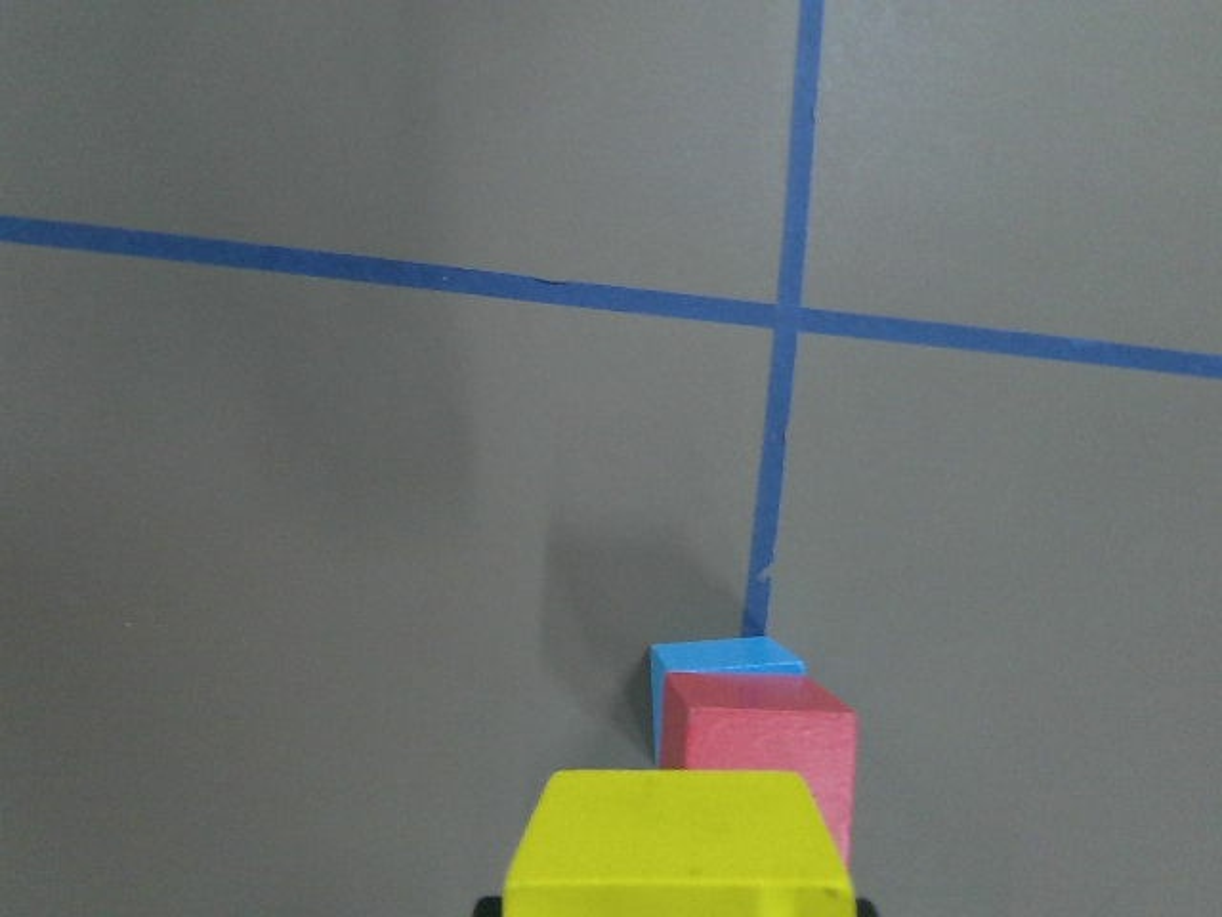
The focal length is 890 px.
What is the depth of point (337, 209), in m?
0.34
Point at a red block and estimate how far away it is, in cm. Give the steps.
Location: (728, 721)
Edge pixels: (667, 685), (854, 785)
Apparent size = sqrt((854 - 667)^2 + (785 - 685)^2) = 212 px
True size: about 6.4 cm
Depth = focal length * true size / apparent size = 890 * 6.4 / 212 = 26.9 cm
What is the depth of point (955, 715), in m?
0.37
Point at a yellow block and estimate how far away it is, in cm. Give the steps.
Location: (617, 841)
Edge pixels: (520, 843), (833, 843)
Apparent size = 833 - 520 = 313 px
True size: about 5.1 cm
Depth = focal length * true size / apparent size = 890 * 5.1 / 313 = 14.5 cm
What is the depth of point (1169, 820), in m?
0.38
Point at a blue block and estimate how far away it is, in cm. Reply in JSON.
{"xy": [745, 654], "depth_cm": 33.4}
